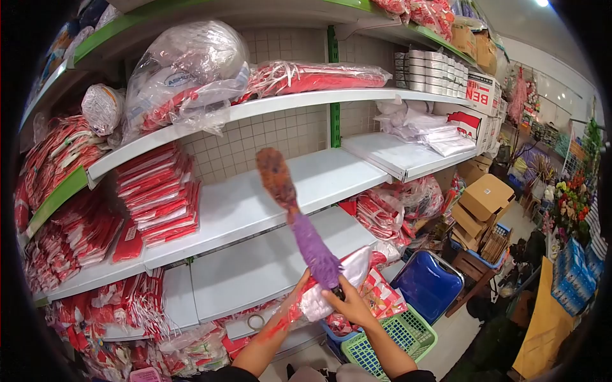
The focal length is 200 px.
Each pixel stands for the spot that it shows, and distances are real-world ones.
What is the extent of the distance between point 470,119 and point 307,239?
1.437 meters

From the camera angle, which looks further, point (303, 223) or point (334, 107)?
point (334, 107)

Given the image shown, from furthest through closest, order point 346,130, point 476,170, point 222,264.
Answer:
point 476,170, point 346,130, point 222,264

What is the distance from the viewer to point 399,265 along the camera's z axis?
1426 millimetres

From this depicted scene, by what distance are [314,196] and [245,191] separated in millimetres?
244

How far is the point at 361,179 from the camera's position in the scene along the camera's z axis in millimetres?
668

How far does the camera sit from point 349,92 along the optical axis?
0.470 metres

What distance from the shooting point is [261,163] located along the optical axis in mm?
449

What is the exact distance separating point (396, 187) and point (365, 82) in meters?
0.710

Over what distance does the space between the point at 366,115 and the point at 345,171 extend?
1.521 ft

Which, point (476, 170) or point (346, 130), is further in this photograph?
point (476, 170)

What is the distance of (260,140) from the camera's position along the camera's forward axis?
0.778 meters

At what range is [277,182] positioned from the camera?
1.396 ft

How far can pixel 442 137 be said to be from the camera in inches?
36.31

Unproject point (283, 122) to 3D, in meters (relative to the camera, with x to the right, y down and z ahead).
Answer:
(-0.128, -0.297, 0.787)

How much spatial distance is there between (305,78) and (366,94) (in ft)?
0.604

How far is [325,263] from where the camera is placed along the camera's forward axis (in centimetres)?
38.0

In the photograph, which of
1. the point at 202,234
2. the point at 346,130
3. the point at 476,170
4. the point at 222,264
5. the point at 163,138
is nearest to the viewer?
the point at 163,138

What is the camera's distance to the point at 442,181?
1328 mm

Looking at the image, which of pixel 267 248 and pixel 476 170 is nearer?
pixel 267 248

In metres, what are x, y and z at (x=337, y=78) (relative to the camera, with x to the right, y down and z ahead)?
(0.066, -0.320, 0.480)

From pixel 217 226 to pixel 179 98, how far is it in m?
0.369

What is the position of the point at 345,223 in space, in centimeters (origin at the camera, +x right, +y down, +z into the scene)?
(16.1, 15.7, 97.8)
